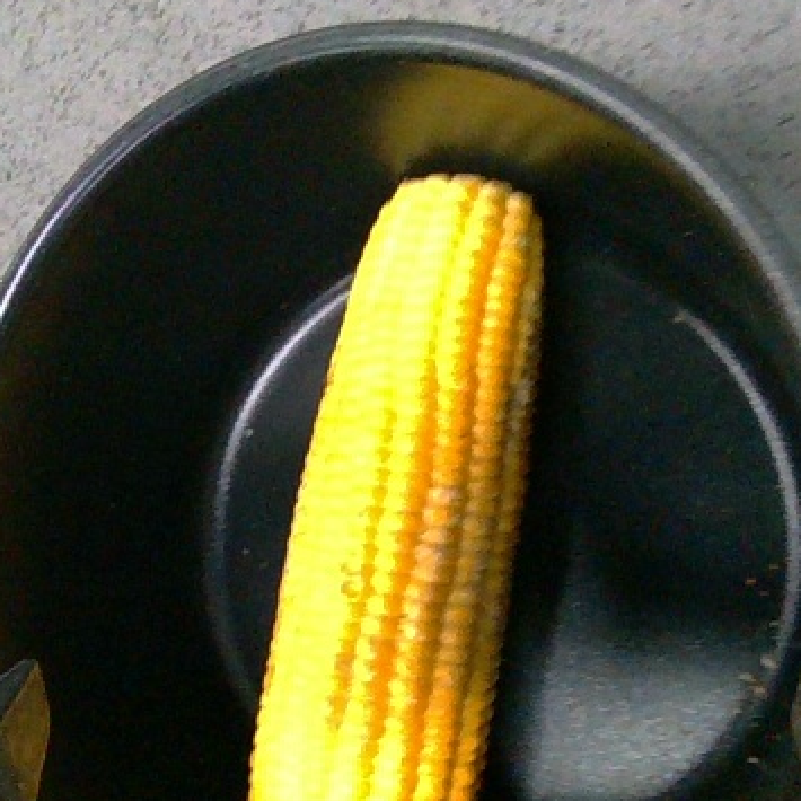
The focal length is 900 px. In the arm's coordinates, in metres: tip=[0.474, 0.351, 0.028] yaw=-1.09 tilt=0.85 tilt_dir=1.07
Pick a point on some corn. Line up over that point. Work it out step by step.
Corn: at (366, 763)
Spot straight below the gripper: (633, 655)
Offset right in the picture ≈ -0.042 m
Offset up in the picture ≈ -0.021 m
Picture right, in the arm's axes = (cos(yaw), sin(yaw)) = (cos(-1.09), sin(-1.09)) = (0.462, -0.887)
Picture up, in the arm's axes = (-sin(yaw), cos(yaw)) = (0.887, 0.462)
Move = offset right · picture right + offset up · picture up = -0.042 · (0.462, -0.887) + (-0.021) · (0.887, 0.462) = (-0.038, 0.028) m
Target = tip + move = (0.474, 0.351) + (-0.038, 0.028) = (0.436, 0.379) m
Length of the move = √((-0.038)² + 0.028²) = 0.047 m
Lined up to begin with (within 0.02 m)? 0.047 ≥ 0.02, so no
